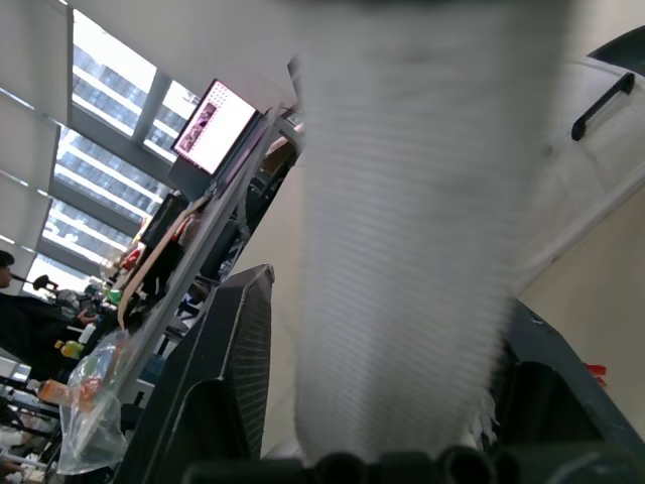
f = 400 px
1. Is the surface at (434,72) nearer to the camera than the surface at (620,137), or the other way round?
Going with the surface at (434,72).
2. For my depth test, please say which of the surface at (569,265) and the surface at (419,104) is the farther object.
The surface at (569,265) is deeper.
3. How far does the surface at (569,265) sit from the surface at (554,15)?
Approximately 0.128 m.
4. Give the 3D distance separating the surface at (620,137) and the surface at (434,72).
Best guess: 0.142 m.
